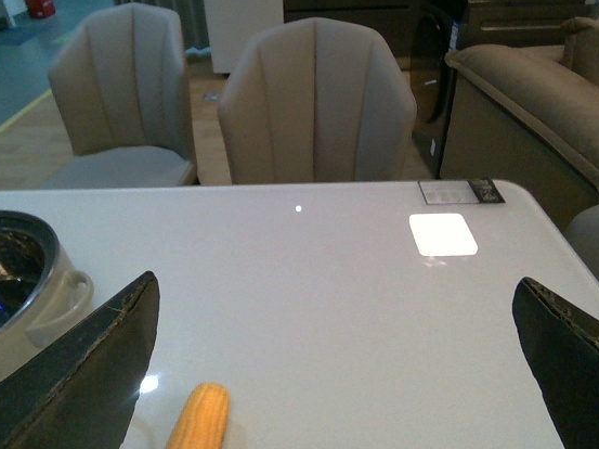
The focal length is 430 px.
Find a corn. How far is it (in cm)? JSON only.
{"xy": [199, 427], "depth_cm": 37.2}
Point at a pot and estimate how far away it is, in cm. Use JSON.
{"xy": [34, 297], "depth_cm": 37.9}
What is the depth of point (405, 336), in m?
0.522
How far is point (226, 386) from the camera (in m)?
0.461
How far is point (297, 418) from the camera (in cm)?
43.2
